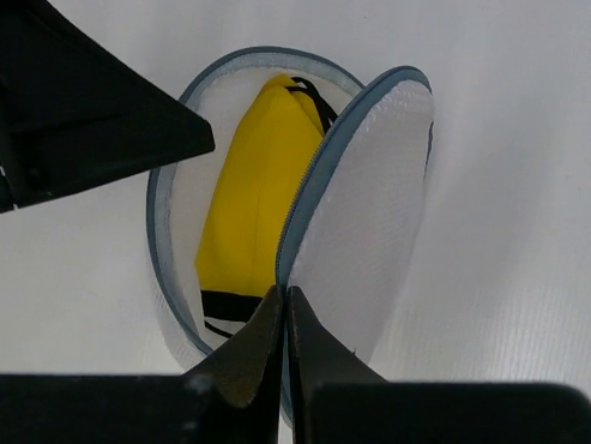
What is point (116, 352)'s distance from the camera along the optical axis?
0.350m

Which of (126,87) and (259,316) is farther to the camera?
(126,87)

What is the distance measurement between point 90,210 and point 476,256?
11.51 inches

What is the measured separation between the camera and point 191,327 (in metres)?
0.308

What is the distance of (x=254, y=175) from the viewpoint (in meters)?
0.272

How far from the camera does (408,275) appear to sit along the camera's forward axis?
311 millimetres

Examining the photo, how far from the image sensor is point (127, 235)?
1.191 feet

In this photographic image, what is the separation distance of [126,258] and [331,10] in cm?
24.4

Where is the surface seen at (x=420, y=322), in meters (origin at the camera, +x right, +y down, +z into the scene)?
(0.082, 0.066, 0.305)

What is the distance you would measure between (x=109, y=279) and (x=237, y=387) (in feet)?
1.041

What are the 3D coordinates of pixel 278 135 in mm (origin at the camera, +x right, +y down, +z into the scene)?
(-10, -50, 274)

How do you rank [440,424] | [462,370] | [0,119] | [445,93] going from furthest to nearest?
1. [445,93]
2. [462,370]
3. [0,119]
4. [440,424]

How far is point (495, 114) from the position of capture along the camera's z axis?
317 millimetres

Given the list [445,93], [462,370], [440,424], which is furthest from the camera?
[445,93]

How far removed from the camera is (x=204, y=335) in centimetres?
30.9

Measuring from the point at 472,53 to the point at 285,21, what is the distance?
0.139 meters

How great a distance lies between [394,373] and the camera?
0.303 meters

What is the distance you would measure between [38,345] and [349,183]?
319 mm

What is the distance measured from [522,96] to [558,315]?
0.144 metres

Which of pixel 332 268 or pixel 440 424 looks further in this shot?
pixel 332 268

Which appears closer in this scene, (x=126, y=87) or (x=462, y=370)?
(x=126, y=87)

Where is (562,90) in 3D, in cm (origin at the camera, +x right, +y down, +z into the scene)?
(17.5, -8.6, 31.1)

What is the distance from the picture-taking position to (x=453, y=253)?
308 mm
